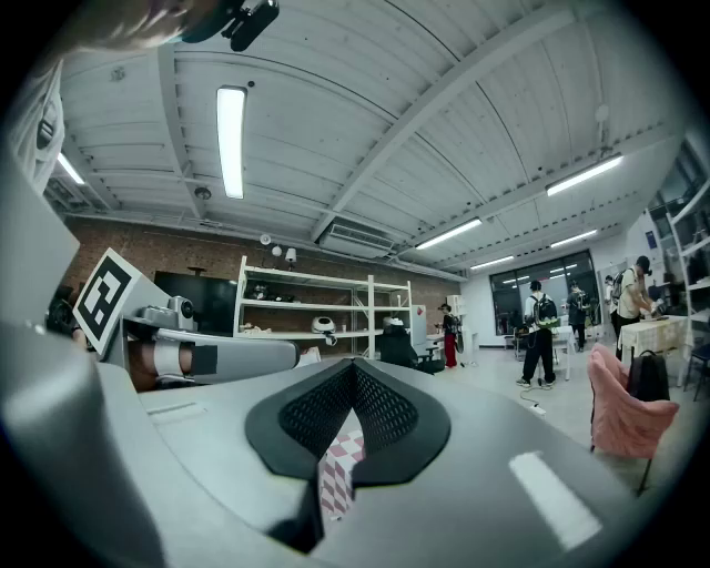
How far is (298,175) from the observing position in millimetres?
1797

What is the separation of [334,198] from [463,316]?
559.7 cm

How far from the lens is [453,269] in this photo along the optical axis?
5350 millimetres

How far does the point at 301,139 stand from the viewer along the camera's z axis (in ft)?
4.333

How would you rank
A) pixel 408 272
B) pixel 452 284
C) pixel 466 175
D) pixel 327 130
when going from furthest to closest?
pixel 452 284 > pixel 408 272 > pixel 466 175 > pixel 327 130

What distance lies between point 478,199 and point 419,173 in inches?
43.54

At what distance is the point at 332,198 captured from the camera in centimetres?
222.4

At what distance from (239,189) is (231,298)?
4.371 ft

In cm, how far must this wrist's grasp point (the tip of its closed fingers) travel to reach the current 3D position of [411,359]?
269.3

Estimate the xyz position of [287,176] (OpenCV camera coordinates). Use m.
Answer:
(-0.830, -1.244, 1.796)

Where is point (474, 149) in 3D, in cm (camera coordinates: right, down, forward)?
(127.7, -138.5, 130.2)

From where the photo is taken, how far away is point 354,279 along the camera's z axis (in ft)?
11.344

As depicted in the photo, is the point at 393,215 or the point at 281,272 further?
the point at 393,215

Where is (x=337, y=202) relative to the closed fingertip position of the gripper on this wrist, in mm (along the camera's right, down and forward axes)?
(-221, -1032, 1947)

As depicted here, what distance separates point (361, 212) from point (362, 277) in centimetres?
144.1

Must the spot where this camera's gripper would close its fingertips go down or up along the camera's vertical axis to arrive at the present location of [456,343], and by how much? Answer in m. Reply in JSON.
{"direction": "down", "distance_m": 1.421}

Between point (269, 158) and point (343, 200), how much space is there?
3.278ft

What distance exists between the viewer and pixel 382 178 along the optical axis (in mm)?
1877

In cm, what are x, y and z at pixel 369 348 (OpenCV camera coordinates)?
(23.4, 114.2, 255.9)

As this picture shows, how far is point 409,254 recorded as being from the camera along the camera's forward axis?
14.224ft

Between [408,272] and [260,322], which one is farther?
[408,272]

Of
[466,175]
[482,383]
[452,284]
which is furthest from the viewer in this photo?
[452,284]

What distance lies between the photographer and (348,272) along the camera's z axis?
342.4cm

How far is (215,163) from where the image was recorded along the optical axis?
4.584 ft

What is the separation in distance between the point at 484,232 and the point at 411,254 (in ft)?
6.145

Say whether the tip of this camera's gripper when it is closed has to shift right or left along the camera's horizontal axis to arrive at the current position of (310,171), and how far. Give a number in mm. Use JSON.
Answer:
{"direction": "left", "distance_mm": 526}

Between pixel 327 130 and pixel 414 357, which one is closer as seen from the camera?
pixel 327 130
